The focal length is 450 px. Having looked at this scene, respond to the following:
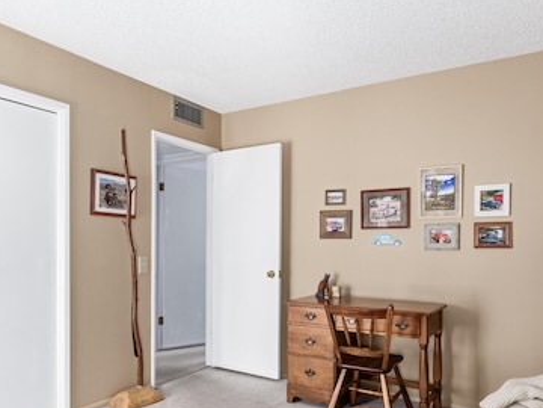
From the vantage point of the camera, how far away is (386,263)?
368 centimetres

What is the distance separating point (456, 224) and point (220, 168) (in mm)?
2220

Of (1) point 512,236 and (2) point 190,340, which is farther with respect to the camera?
(2) point 190,340

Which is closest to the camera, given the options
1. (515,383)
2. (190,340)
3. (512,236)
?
(515,383)

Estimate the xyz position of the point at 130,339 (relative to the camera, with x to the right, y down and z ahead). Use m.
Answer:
(-1.13, 1.08, 3.52)

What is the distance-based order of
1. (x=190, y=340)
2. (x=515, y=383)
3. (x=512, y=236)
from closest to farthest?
(x=515, y=383), (x=512, y=236), (x=190, y=340)

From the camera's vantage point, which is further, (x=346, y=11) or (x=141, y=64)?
(x=141, y=64)

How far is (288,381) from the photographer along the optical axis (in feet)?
11.3

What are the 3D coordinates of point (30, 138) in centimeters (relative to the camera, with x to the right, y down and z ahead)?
(-159, -43, 294)

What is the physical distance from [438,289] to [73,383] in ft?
9.07

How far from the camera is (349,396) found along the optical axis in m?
3.41

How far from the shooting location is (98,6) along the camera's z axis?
101 inches

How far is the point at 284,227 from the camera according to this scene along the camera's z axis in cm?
421

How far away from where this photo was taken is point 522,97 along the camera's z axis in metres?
3.23

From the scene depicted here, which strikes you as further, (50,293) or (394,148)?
(394,148)

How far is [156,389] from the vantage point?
3.66 metres

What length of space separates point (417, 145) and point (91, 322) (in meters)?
2.84

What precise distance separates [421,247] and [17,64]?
3139 millimetres

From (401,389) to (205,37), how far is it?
2699mm

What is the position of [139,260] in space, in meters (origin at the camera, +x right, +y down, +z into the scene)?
(-1.08, 0.47, 3.62)

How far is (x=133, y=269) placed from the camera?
11.5ft

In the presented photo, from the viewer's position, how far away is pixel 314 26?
282 cm

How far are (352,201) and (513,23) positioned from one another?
1.72 metres
